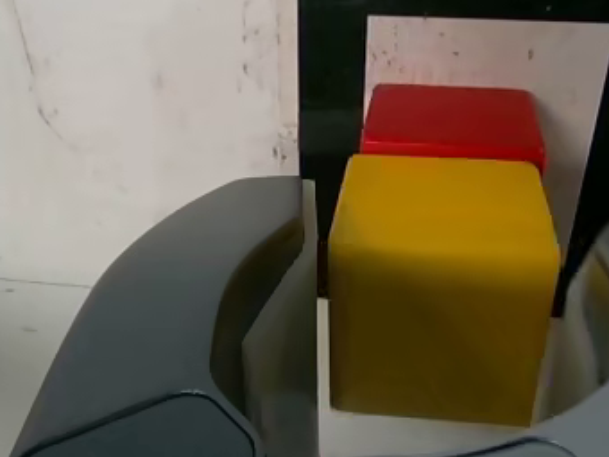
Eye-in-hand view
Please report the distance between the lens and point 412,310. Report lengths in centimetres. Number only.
11.7
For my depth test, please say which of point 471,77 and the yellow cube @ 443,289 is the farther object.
point 471,77
